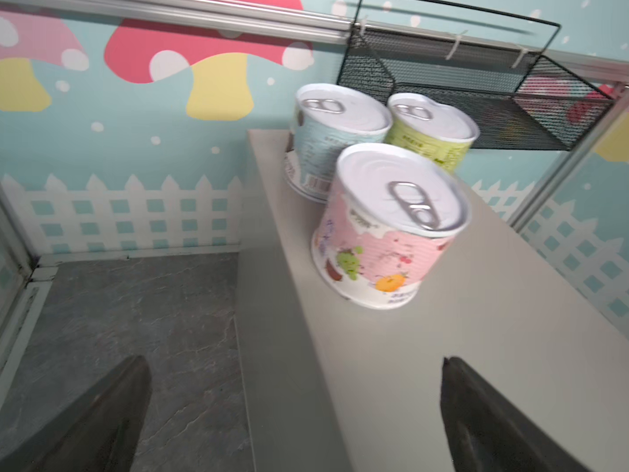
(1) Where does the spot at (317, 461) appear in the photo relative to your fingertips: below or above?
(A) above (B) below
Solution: B
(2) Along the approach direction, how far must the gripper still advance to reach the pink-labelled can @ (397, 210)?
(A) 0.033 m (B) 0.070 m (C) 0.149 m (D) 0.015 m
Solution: B
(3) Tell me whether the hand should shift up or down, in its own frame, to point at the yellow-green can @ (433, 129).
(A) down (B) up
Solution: B
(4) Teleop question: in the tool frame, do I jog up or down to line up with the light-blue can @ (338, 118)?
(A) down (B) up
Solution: B
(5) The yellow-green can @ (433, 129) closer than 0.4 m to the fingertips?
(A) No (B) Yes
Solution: B
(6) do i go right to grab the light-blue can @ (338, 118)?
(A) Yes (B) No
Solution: A
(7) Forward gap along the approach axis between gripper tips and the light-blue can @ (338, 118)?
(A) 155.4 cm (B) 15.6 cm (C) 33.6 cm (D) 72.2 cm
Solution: B
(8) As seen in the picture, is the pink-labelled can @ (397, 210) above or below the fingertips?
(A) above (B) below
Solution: A
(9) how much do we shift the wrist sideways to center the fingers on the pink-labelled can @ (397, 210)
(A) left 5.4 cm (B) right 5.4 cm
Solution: B
